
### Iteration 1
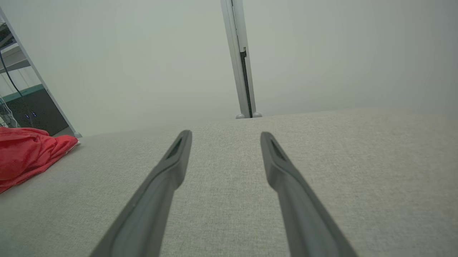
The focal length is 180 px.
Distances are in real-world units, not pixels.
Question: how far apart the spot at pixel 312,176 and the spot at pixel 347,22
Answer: The vector from the spot at pixel 312,176 to the spot at pixel 347,22 has a length of 21.2in.


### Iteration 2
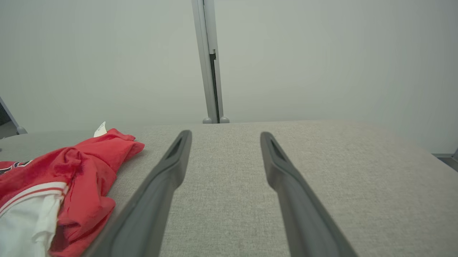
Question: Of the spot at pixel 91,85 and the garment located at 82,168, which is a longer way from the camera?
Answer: Comparing how far the spot at pixel 91,85 and the garment located at 82,168 are from the camera, the farther is the spot at pixel 91,85.

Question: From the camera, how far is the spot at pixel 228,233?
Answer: The spot at pixel 228,233 sits 7.0in from the camera.


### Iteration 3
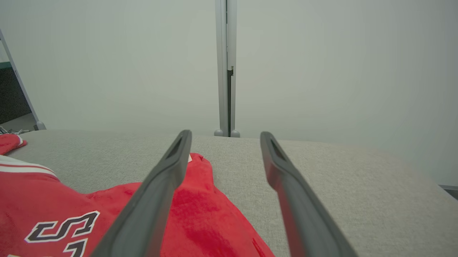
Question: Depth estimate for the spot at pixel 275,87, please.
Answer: The image puts the spot at pixel 275,87 at a depth of 24.9in.

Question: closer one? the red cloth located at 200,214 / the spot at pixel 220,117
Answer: Of the red cloth located at 200,214 and the spot at pixel 220,117, the lower depth value goes to the red cloth located at 200,214.

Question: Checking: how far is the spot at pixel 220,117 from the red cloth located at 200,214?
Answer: The distance separating the spot at pixel 220,117 and the red cloth located at 200,214 is roughly 21.0in.


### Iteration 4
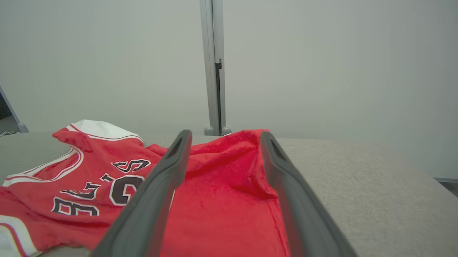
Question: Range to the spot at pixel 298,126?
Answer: The estimated depth of the spot at pixel 298,126 from the camera is 25.7in.

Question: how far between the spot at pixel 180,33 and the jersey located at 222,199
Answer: The estimated distance from the jersey located at 222,199 to the spot at pixel 180,33 is 21.1in.

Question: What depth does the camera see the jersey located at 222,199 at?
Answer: Seen from the camera, the jersey located at 222,199 lies at a depth of 8.9in.

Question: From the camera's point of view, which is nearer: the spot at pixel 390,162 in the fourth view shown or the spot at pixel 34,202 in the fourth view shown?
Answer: Checking the spot at pixel 390,162 in the fourth view shown against the spot at pixel 34,202 in the fourth view shown, the one with less depth is the spot at pixel 34,202 in the fourth view shown.

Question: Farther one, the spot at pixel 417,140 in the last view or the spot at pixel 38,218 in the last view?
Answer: Looking at the spot at pixel 417,140 in the last view and the spot at pixel 38,218 in the last view, the one further back is the spot at pixel 417,140 in the last view.

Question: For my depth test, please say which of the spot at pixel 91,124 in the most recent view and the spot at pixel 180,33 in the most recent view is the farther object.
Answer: Comparing how far the spot at pixel 91,124 in the most recent view and the spot at pixel 180,33 in the most recent view are from the camera, the farther is the spot at pixel 180,33 in the most recent view.

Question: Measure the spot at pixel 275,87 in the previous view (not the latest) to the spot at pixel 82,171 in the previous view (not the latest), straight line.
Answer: The estimated distance from the spot at pixel 82,171 in the previous view (not the latest) to the spot at pixel 275,87 in the previous view (not the latest) is 23.1in.

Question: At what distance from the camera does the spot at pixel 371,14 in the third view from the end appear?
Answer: The estimated depth of the spot at pixel 371,14 in the third view from the end from the camera is 19.6in.

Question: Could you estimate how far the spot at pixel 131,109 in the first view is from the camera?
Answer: Relative to the camera, the spot at pixel 131,109 in the first view sits at a depth of 32.9in.

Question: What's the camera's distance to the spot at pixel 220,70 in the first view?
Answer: The distance from the camera to the spot at pixel 220,70 in the first view is 26.2in.

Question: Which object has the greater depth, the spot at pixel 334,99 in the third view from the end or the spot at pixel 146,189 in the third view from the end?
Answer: Of the spot at pixel 334,99 in the third view from the end and the spot at pixel 146,189 in the third view from the end, the more remote from the camera is the spot at pixel 334,99 in the third view from the end.

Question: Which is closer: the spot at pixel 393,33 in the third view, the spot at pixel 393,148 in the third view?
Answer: Checking the spot at pixel 393,33 in the third view against the spot at pixel 393,148 in the third view, the one with less depth is the spot at pixel 393,33 in the third view.

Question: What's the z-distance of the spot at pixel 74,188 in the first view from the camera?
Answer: From where the picture was taken, the spot at pixel 74,188 in the first view is about 12.2in away.

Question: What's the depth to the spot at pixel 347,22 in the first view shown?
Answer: The spot at pixel 347,22 in the first view shown lies at roughly 20.4in from the camera.

